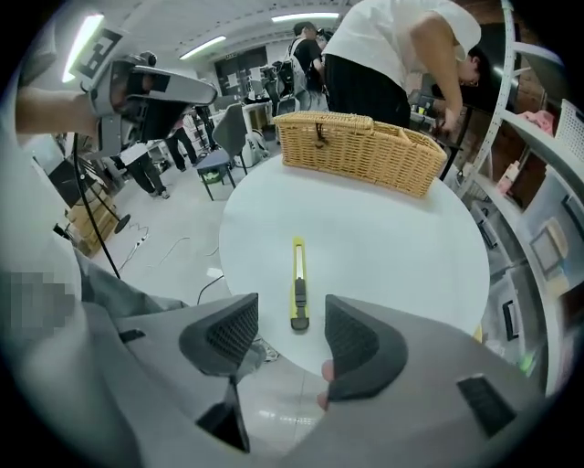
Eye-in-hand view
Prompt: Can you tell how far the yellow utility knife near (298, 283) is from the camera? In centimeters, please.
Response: 12.3

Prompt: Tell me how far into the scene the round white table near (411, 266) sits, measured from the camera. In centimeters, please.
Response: 13.1

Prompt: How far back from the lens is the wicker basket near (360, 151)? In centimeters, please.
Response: 20.1

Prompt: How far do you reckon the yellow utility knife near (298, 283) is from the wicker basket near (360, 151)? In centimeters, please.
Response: 22.9

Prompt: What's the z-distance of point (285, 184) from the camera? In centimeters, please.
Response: 24.4

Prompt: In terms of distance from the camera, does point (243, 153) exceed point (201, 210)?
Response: Yep.

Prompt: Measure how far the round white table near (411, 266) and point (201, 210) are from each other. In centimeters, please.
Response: 170.6

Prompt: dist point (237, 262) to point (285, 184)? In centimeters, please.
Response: 16.2

